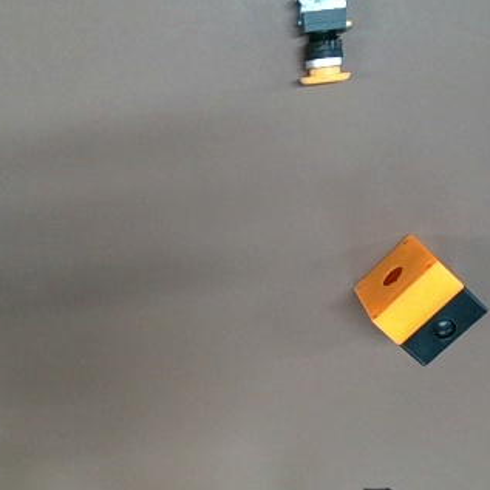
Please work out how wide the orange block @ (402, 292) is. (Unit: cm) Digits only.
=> 7.1
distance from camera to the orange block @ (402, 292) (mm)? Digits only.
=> 479
